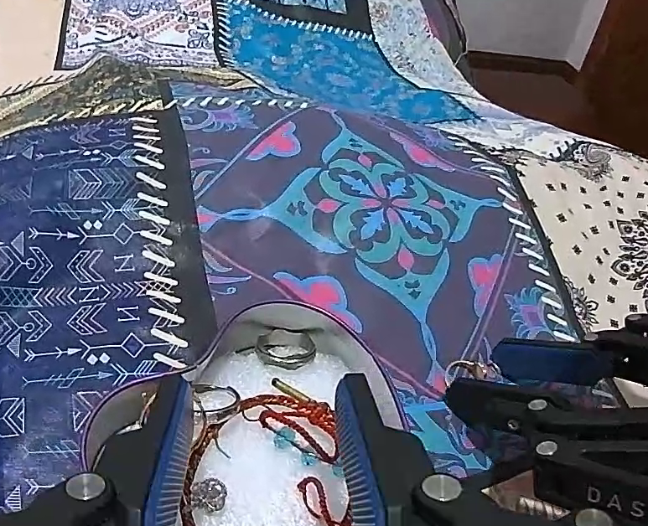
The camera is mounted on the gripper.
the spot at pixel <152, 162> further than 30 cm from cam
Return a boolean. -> False
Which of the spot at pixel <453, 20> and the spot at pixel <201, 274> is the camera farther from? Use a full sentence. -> Given the spot at pixel <453, 20> and the spot at pixel <201, 274>, the farther one from the lens is the spot at pixel <453, 20>.
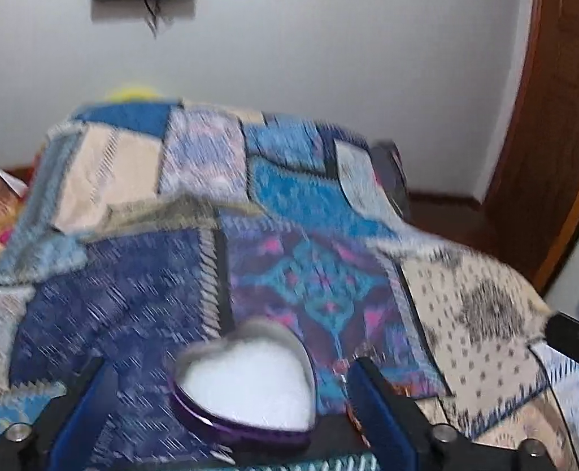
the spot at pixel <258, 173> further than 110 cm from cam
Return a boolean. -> False
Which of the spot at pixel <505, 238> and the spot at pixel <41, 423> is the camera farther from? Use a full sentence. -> Given the spot at pixel <505, 238> and the spot at pixel <41, 423>, the farther one from the lens is the spot at pixel <505, 238>.
